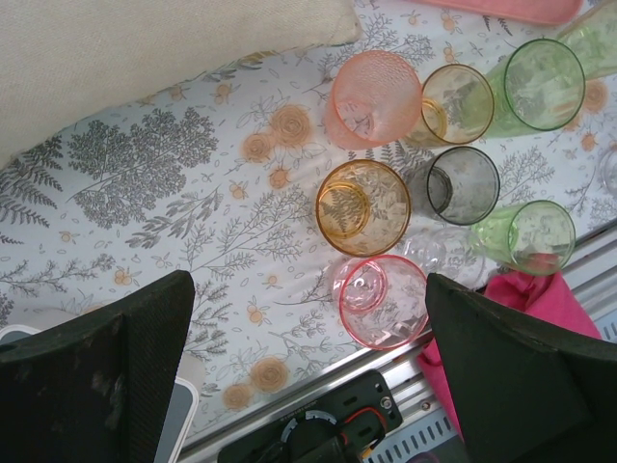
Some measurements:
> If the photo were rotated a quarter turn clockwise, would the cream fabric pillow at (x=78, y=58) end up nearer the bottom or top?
top
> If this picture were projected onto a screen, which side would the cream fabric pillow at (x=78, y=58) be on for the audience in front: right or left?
left
